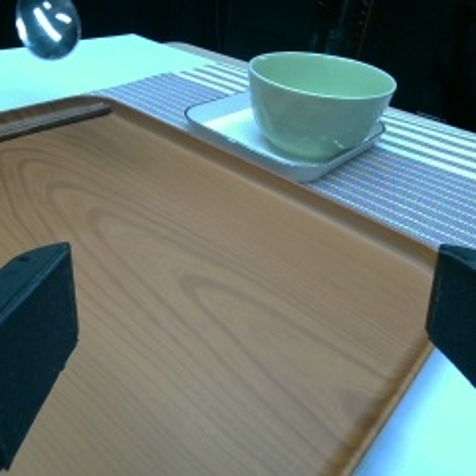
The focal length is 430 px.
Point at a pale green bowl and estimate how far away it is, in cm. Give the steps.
Position in the image: (326, 102)
Endpoints: (252, 101), (381, 114)
Size in pixels = sqrt((381 - 252)^2 + (114 - 101)^2) = 130 px
Physical size ≈ 10.0 cm
Distance = focal length * physical size / size in pixels = 430 * 10.0 / 130 = 33.1 cm
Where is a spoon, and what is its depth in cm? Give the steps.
Position in the image: (46, 44)
Endpoints: (16, 29), (80, 29)
Size in pixels = 80 - 16 = 64 px
Physical size ≈ 4.8 cm
Distance = focal length * physical size / size in pixels = 430 * 4.8 / 64 = 32.2 cm
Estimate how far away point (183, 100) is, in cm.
47.5
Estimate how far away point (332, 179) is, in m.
0.343
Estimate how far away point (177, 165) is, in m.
0.342
